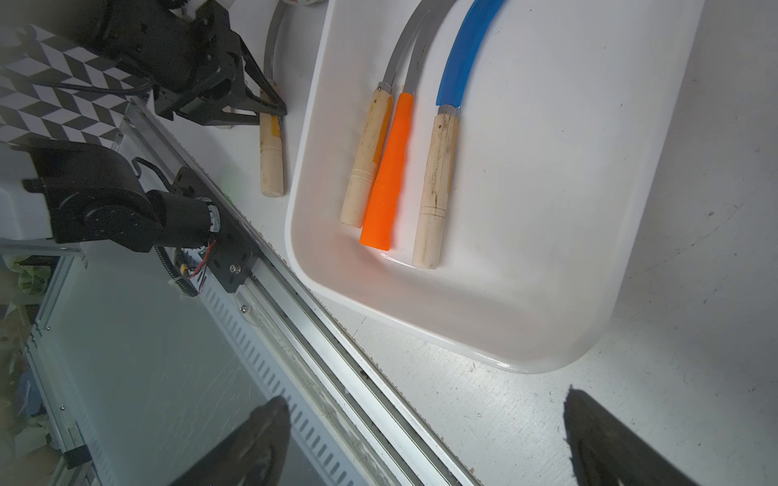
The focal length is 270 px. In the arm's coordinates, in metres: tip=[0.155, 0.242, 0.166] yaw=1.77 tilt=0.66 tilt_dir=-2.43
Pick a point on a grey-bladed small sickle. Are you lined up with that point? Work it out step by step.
Grey-bladed small sickle: pixel (270, 155)
Where the gripper would land if lowered vertically: (456, 351)
Offset right in the picture: about -0.221 m
Offset up in the picture: about 0.176 m
Picture right, in the arm's axes = (cos(yaw), sin(yaw)) = (cos(1.77), sin(1.77)) = (-0.198, 0.980)
Picture up, in the arm's axes = (-sin(yaw), cos(yaw)) = (-0.980, -0.198)
Move = offset right * picture right + offset up * picture up = -0.221 * (-0.198, 0.980) + 0.176 * (-0.980, -0.198) = (-0.129, -0.251) m
Goal = tip + move = (0.155, 0.242) + (-0.129, -0.251) = (0.026, -0.009) m
Distance to move = sqrt((-0.129)^2 + (-0.251)^2) = 0.282 m
Lined up (within 0.02 m)? 0.282 >= 0.02, so no
